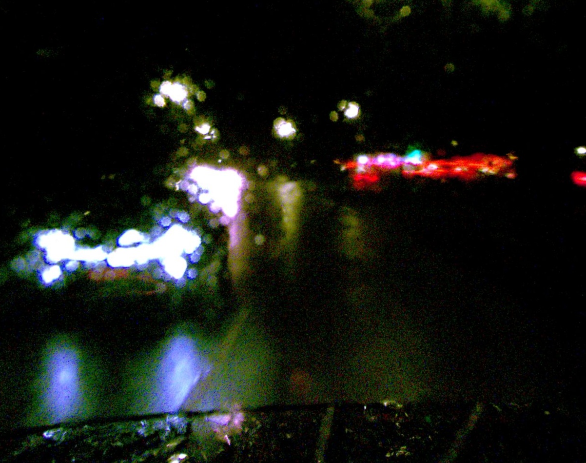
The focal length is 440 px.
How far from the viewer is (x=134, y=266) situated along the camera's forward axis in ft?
18.4

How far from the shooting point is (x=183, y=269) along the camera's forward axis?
18.7 feet

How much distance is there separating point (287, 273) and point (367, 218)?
8435 mm

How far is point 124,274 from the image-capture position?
5.60 meters

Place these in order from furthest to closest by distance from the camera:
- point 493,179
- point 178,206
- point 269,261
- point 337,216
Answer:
1. point 493,179
2. point 337,216
3. point 269,261
4. point 178,206

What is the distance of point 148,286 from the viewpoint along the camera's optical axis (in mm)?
5563

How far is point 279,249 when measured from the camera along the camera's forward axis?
10408 mm

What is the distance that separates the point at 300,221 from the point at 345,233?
409 cm

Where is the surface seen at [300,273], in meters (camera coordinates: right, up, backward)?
(0.13, -0.72, -7.89)

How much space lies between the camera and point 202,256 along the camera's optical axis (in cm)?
649

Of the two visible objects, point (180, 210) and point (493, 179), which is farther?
point (493, 179)

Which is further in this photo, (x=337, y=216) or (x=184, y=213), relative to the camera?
(x=337, y=216)

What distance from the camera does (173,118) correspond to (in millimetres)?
31993

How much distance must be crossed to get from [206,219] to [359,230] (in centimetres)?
683

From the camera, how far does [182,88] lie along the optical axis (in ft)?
104

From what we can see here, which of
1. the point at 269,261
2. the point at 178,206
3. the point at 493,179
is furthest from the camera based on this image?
the point at 493,179

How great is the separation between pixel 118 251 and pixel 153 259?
1.38 ft

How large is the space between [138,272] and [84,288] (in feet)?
1.97

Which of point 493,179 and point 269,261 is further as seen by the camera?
point 493,179

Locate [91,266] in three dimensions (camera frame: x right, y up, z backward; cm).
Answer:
(-238, -38, -559)

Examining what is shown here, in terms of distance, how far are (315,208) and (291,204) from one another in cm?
346

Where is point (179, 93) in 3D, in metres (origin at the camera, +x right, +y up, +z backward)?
(-9.61, 11.67, -37.59)

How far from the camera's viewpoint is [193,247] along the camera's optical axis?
20.3 feet
